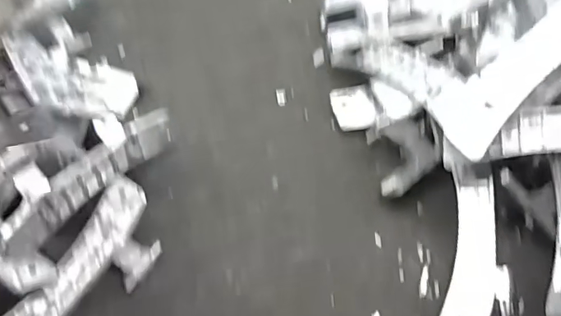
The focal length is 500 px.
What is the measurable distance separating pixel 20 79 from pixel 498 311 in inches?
14.18

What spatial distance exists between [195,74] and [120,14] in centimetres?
9.6

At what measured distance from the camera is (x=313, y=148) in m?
0.42

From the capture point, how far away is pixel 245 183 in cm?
41.0

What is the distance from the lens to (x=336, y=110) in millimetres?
421

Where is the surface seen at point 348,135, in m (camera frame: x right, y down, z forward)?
(0.058, -0.020, 0.426)

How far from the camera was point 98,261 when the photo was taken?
346 mm

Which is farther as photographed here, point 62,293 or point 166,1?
point 166,1

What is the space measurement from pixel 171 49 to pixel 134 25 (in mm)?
44

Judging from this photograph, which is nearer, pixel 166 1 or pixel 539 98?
pixel 539 98

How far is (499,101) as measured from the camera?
1.042ft

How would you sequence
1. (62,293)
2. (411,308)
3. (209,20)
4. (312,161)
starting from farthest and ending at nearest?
(209,20)
(312,161)
(411,308)
(62,293)

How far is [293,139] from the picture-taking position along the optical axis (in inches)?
16.67

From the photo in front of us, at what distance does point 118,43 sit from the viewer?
0.45 metres

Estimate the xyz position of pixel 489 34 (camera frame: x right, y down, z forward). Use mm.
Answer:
(148, -88, 356)

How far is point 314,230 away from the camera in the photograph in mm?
397

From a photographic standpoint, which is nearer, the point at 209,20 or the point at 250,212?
the point at 250,212

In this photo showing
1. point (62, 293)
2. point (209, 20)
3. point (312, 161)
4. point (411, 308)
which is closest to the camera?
point (62, 293)

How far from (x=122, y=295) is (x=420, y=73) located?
0.904ft

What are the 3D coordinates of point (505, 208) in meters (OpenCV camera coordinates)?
(0.180, 0.040, 0.401)

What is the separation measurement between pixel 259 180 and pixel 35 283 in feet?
0.59

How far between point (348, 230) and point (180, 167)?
0.15 metres

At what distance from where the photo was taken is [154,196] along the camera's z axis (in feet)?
1.31
